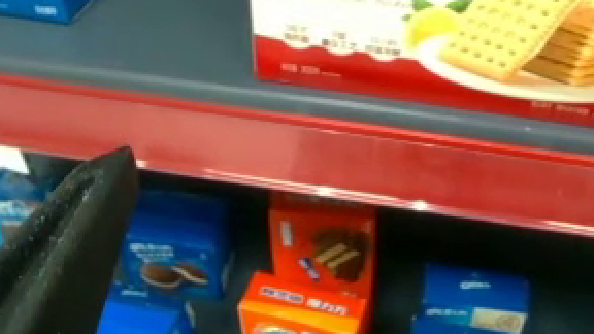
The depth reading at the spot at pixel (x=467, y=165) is 329 mm.
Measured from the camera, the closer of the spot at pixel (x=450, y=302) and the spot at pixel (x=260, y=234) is the spot at pixel (x=450, y=302).
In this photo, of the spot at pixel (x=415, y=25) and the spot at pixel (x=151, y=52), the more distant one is the spot at pixel (x=151, y=52).
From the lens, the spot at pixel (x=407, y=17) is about 313 mm away.
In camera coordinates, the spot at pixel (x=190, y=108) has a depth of 352 mm.
